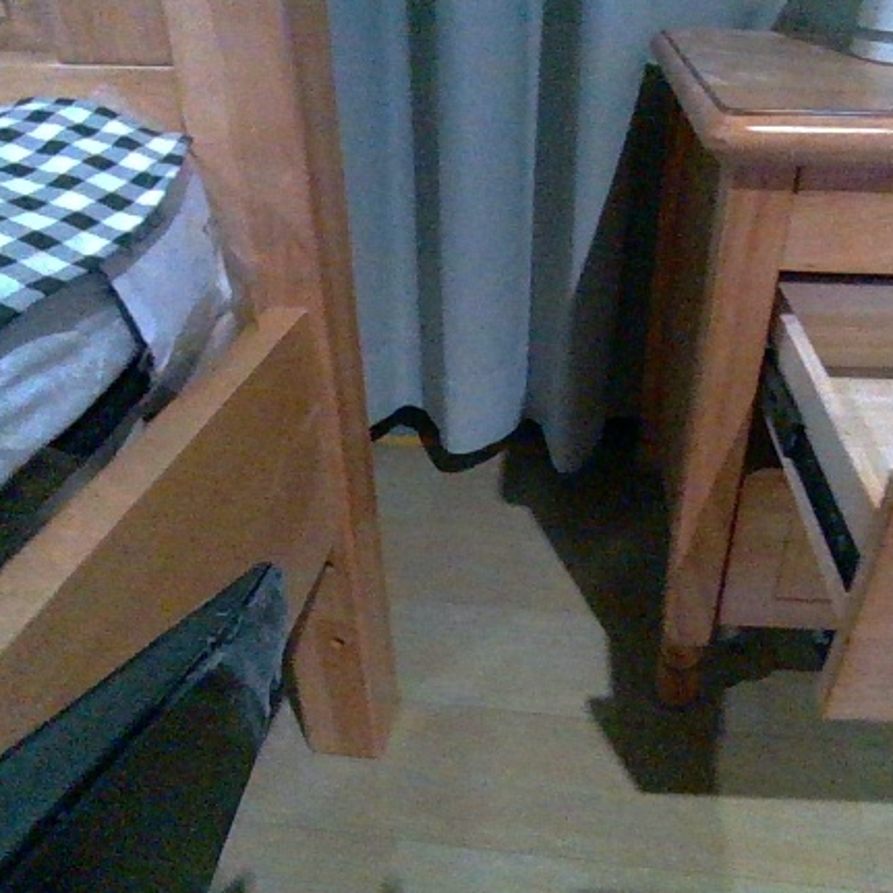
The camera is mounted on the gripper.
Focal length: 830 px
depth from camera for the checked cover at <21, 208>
About 30.2 centimetres
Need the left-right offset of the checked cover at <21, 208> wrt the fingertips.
19.9 centimetres left
